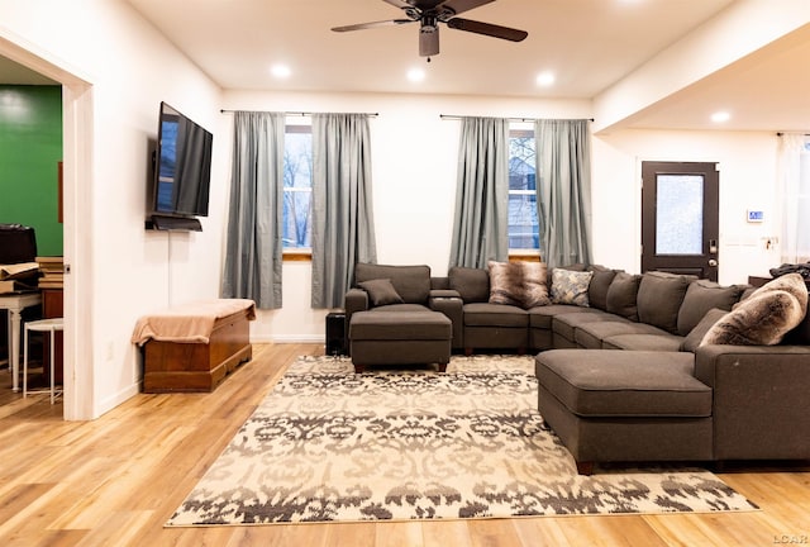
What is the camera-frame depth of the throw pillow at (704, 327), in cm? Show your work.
Edges: (720, 309), (684, 351)
True size across the view ~ 33.8 cm
Size in pixels = sqrt((720 - 684)**2 + (351 - 309)**2) = 55 px
Focal length ~ 480 px
Depth = focal length * true size / size in pixels = 480 * 33.8 / 55 = 295.0 cm
